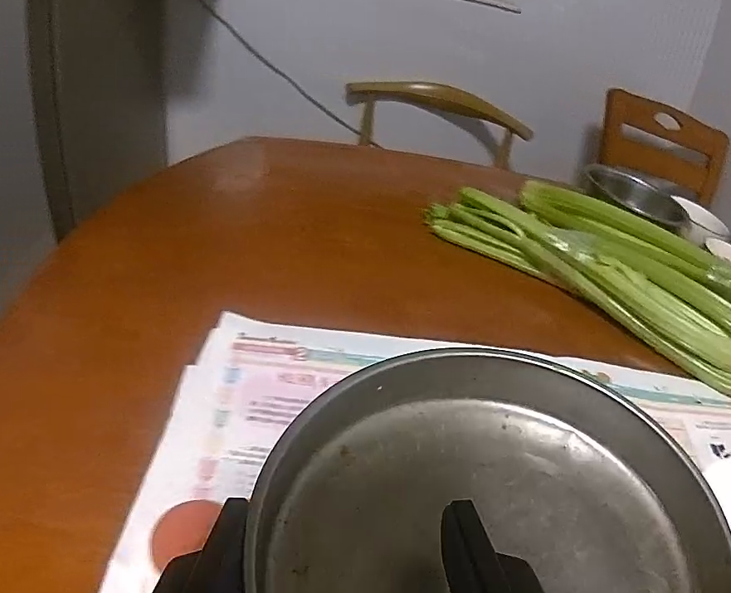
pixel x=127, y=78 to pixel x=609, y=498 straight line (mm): 1221
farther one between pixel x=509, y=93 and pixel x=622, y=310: pixel x=509, y=93
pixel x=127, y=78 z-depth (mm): 1018
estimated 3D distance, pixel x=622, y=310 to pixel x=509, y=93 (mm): 1089
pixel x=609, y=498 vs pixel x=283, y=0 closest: pixel x=609, y=498
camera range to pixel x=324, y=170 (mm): 656
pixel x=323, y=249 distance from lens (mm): 493
